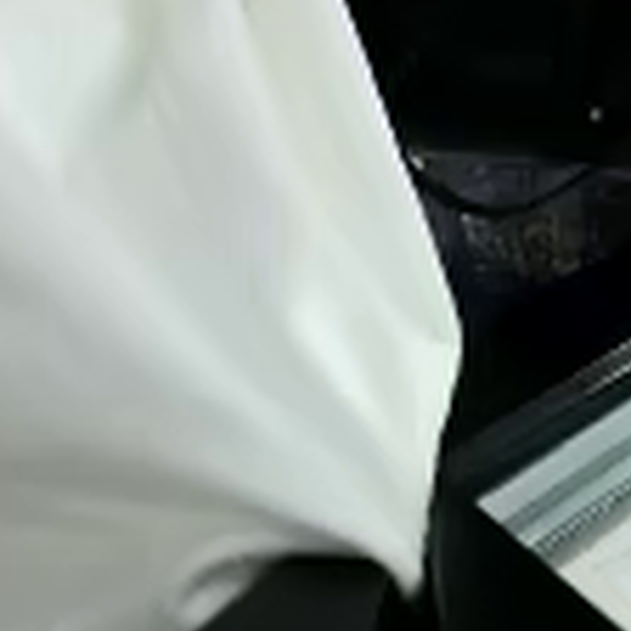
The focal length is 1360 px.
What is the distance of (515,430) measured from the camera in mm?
555

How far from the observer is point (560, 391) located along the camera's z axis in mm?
569

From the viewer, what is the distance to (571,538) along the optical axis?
0.567m

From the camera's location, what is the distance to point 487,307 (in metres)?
0.541

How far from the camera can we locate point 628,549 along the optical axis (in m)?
0.581

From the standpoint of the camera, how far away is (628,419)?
590mm

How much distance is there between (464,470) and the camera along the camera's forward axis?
54.1 centimetres
